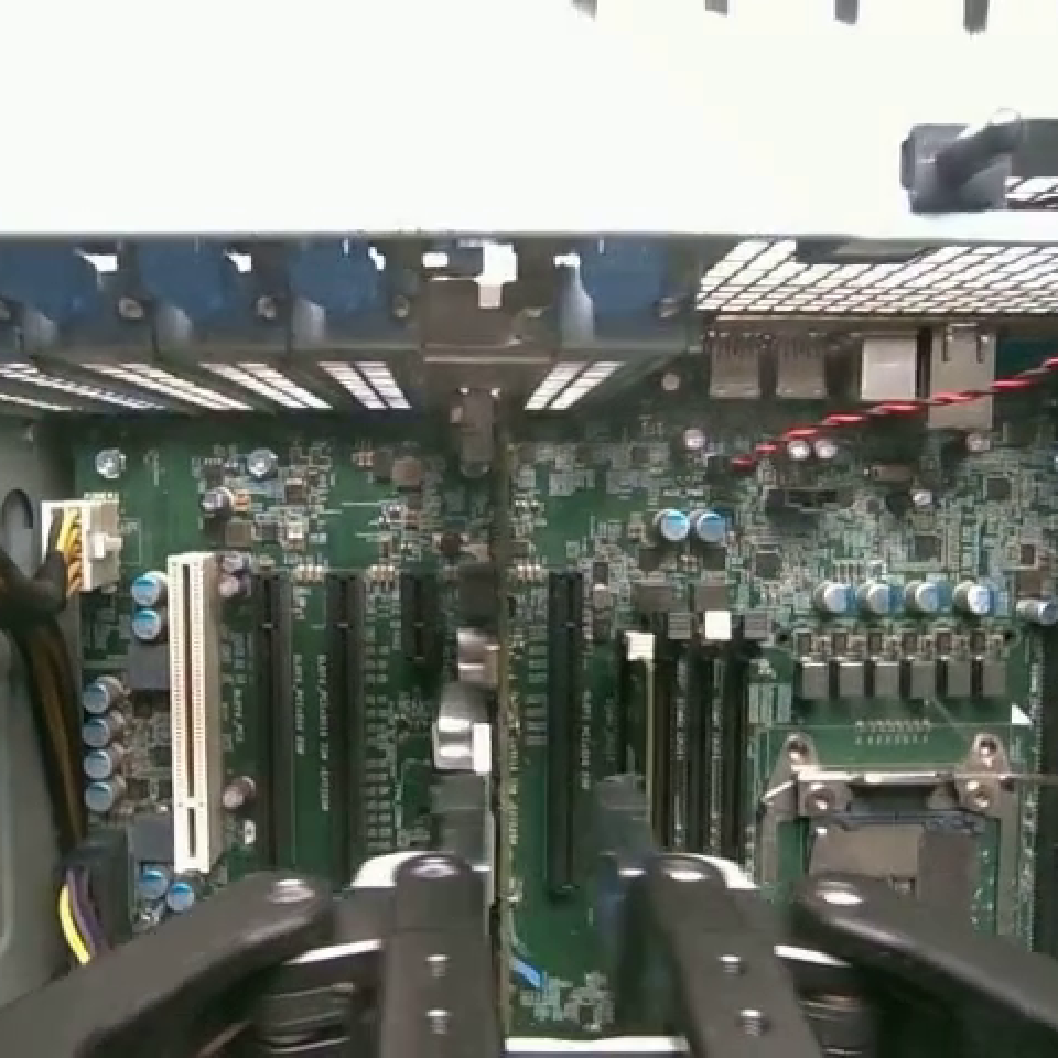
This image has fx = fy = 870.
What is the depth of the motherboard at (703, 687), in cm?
24.5
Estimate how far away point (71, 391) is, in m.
0.186
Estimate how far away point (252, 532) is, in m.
0.240
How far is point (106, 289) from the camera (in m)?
0.128
